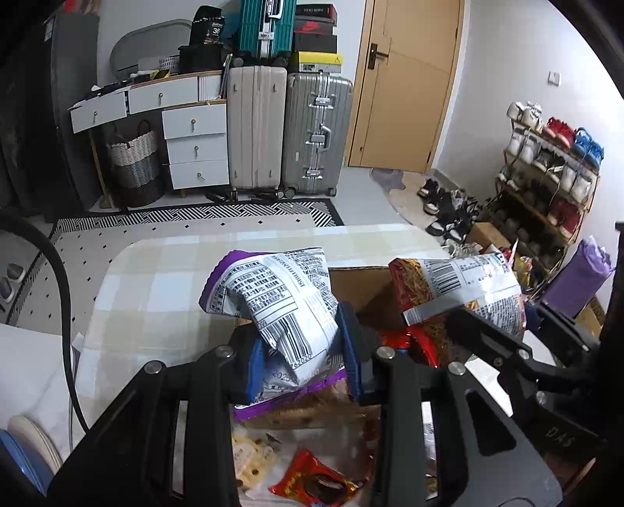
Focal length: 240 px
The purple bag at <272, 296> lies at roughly 101 mm from the camera.
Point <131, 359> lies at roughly 249 mm from the camera.
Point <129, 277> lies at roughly 355 mm from the camera.
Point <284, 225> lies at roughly 1261 mm from the camera.
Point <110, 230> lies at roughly 1089 mm from the camera.
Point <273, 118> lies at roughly 1130 mm from the camera.
